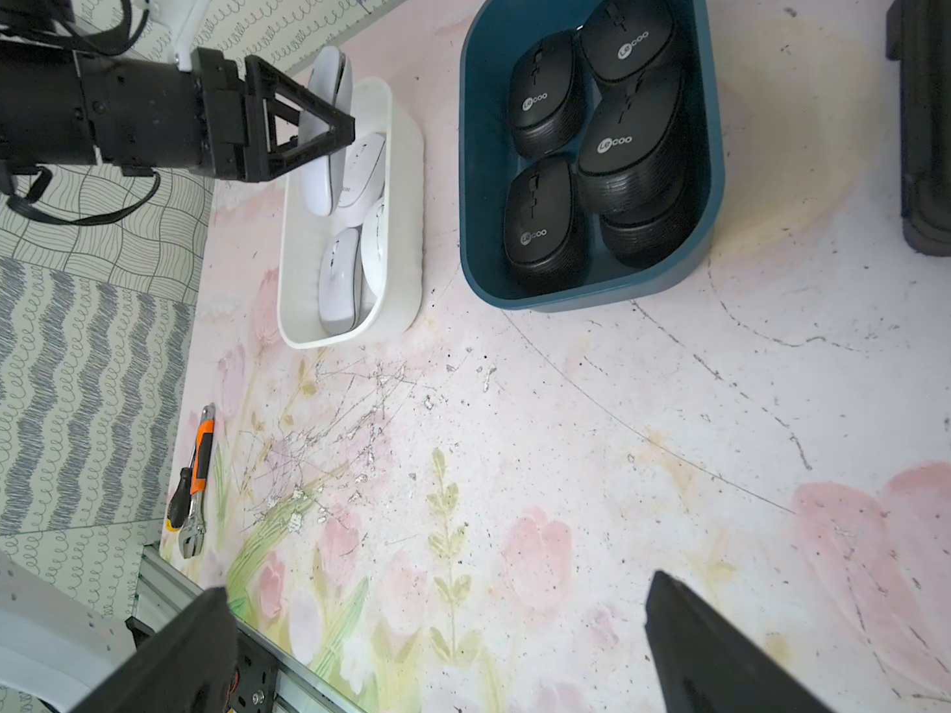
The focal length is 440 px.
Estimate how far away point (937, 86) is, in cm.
18.4
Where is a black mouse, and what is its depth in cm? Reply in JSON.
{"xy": [549, 85], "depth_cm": 33.3}
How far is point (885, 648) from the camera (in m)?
0.210
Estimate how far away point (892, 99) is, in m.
0.236
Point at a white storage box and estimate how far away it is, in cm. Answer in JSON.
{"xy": [402, 274], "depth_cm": 40.1}
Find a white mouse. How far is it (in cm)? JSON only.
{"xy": [341, 263], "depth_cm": 46.8}
